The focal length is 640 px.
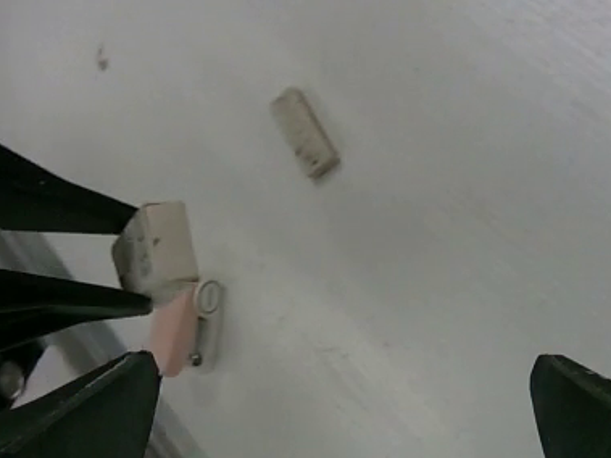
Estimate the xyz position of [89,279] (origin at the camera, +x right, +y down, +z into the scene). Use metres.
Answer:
(-0.159, 0.038, 0.476)

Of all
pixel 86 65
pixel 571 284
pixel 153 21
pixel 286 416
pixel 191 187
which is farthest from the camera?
pixel 86 65

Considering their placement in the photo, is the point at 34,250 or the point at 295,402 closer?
the point at 295,402

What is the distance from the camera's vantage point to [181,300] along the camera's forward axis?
0.38 m

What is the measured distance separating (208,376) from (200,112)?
174 millimetres

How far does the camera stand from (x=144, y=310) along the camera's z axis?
0.25 meters

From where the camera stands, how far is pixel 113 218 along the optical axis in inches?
9.82

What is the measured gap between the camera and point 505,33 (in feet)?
1.07

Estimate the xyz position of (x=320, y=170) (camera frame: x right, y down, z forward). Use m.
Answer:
(0.009, -0.033, 0.367)

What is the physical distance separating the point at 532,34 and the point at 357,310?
170 millimetres

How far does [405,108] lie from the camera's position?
0.35 meters

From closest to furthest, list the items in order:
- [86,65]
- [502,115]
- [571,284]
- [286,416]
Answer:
[571,284], [502,115], [286,416], [86,65]

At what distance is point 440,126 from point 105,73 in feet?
0.89

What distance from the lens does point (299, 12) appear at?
0.40 m

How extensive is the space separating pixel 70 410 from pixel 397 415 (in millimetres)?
256

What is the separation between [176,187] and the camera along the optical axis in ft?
1.44

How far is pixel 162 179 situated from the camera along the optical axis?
0.45 m

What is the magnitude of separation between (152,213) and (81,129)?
0.30 m

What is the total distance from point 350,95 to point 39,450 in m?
0.30

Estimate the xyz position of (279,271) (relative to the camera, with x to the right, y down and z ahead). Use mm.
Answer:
(-15, 26, 385)

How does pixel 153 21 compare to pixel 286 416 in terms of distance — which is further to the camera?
pixel 153 21

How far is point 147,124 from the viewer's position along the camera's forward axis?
1.500ft

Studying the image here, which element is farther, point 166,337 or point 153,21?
point 153,21
